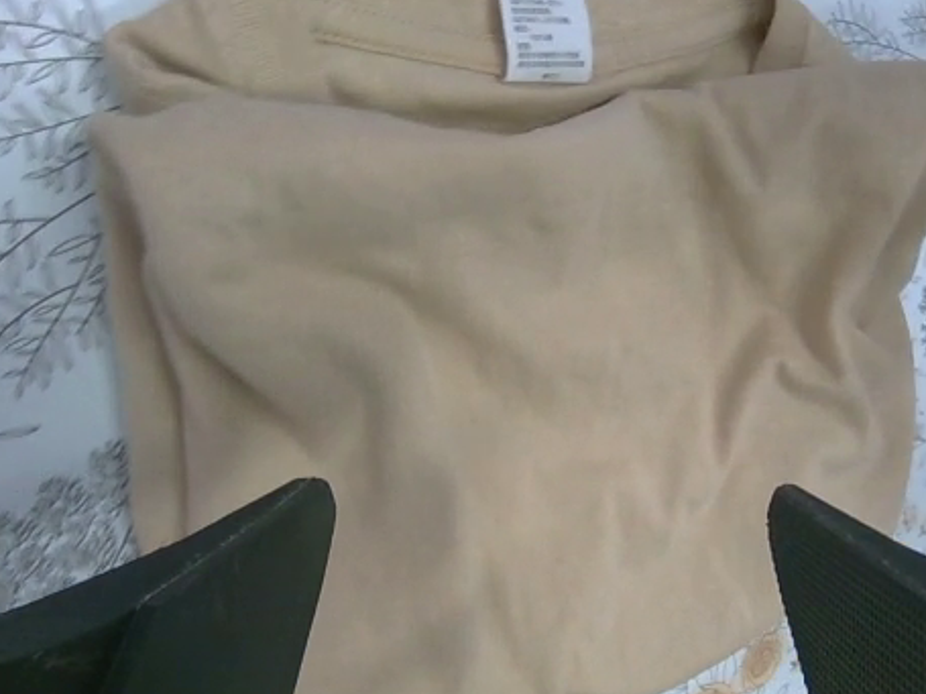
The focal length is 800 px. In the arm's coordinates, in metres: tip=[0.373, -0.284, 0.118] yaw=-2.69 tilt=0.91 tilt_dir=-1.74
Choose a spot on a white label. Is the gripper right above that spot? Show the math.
White label: at (542, 13)
Going straight down, the gripper lands at: (372, 427)
Gap right in the image ≈ 0.062 m
Gap up in the image ≈ 0.116 m
Image right, in the arm's axes = (cos(yaw), sin(yaw)) = (cos(-2.69), sin(-2.69)) = (-0.900, -0.436)
Image up, in the arm's axes = (-sin(yaw), cos(yaw)) = (0.436, -0.900)
Move = gap right × image right + gap up × image up = 0.062 × (-0.900, -0.436) + 0.116 × (0.436, -0.900) = (-0.005, -0.131) m
Target = tip + move = (0.373, -0.284) + (-0.005, -0.131) = (0.368, -0.415) m
Length of the move = √((-0.005)² + (-0.131)²) = 0.131 m
Lined up (within 0.02 m)? 0.131 ≥ 0.02, so no
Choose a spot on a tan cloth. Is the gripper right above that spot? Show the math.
Tan cloth: at (552, 322)
Going straight down, the gripper lands at: (372, 427)
Gap right in the image ≈ 0.058 m
Gap up in the image ≈ 0.025 m
Image right, in the arm's axes = (cos(yaw), sin(yaw)) = (cos(-2.69), sin(-2.69)) = (-0.900, -0.436)
Image up, in the arm's axes = (-sin(yaw), cos(yaw)) = (0.436, -0.900)
Move = gap right × image right + gap up × image up = 0.058 × (-0.900, -0.436) + 0.025 × (0.436, -0.900) = (-0.041, -0.048) m
Target = tip + move = (0.373, -0.284) + (-0.041, -0.048) = (0.332, -0.332) m
Length of the move = √((-0.041)² + (-0.048)²) = 0.063 m
Lined up (within 0.02 m)? 0.063 ≥ 0.02, so no
